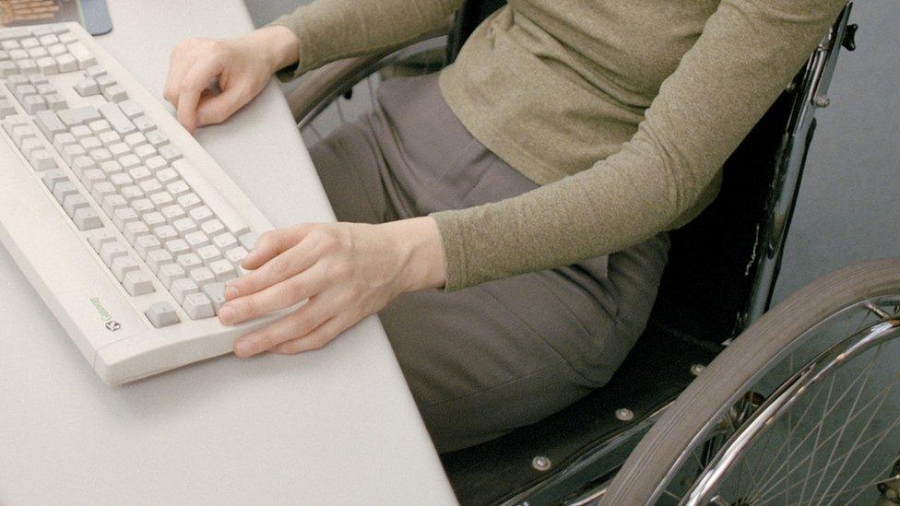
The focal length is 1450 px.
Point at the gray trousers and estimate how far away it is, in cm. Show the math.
Pixel: (492, 321)
Edges: (365, 116), (573, 401)
Apparent size = √((573 - 365)² + (401 - 116)²) = 353 px
Actual size ≈ 34.4 cm
Distance from the camera = focal length × actual size / apparent size = 1450 × 34.4 / 353 = 141.3 cm
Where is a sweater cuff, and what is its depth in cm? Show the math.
Pixel: (453, 249)
Edges: (447, 211), (458, 288)
Apparent size = √((458 - 447)² + (288 - 211)²) = 78 px
Actual size ≈ 6.7 cm
Distance from the camera = focal length × actual size / apparent size = 1450 × 6.7 / 78 = 124.6 cm
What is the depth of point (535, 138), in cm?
144.5
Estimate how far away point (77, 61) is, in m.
1.35
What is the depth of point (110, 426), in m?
1.06
